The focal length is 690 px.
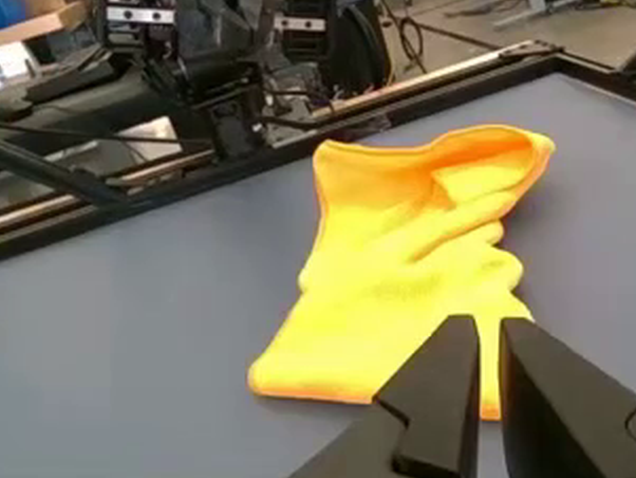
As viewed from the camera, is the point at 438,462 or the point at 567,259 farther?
the point at 567,259

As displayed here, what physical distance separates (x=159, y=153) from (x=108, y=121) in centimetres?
60.3

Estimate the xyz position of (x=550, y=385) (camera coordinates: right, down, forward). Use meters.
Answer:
(0.027, 0.017, 0.076)

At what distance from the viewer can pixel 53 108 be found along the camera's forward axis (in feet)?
4.751

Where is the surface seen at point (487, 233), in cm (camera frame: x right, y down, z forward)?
(11.6, -0.4, 45.6)

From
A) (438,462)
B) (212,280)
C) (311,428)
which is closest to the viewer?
(438,462)

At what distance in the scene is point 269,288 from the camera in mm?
525

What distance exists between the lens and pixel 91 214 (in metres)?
0.793

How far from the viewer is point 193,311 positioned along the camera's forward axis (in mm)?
532

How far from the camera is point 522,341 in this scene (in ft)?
0.301

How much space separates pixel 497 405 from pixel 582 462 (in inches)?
1.19

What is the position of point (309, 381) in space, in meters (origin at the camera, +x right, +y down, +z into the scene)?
(-0.003, 0.077, 0.375)

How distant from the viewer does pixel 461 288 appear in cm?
39.9

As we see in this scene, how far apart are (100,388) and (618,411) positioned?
44.9 centimetres

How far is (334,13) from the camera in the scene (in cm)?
58.6

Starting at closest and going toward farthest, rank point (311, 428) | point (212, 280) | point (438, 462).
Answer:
point (438, 462)
point (311, 428)
point (212, 280)

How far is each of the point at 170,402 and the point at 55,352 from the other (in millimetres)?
158

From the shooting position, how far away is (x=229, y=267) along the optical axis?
0.584m

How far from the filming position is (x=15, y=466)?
0.425m

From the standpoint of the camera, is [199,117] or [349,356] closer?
[349,356]

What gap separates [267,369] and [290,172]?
15.40 inches

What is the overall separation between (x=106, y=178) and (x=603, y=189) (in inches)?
23.56

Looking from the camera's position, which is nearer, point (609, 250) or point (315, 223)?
point (609, 250)
